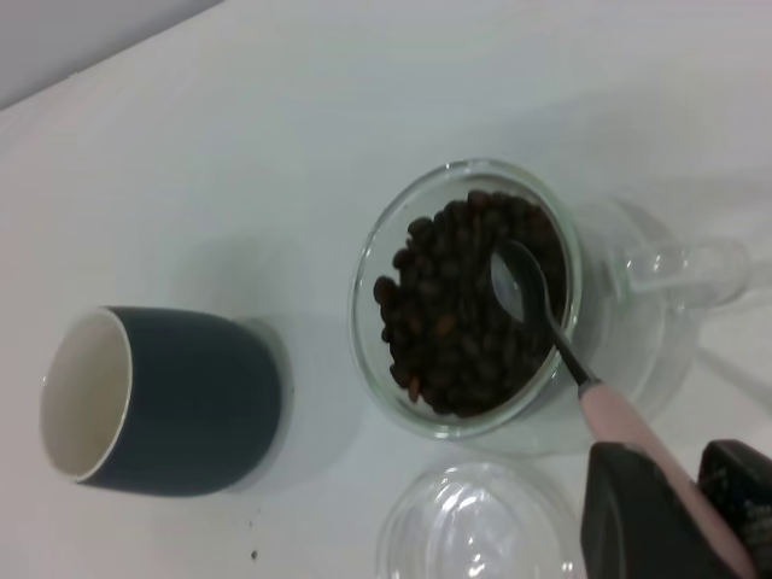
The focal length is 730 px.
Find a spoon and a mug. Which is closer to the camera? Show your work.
Spoon: pixel (521, 292), depth ≈ 21.3 cm
Mug: pixel (162, 398), depth ≈ 32.7 cm
Compare the depths: 21.3 < 32.7
Closer to the camera: spoon
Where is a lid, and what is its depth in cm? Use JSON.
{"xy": [473, 519], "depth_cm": 30.1}
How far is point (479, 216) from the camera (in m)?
0.244
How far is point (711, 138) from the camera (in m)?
0.269
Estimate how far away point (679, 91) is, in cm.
27.9
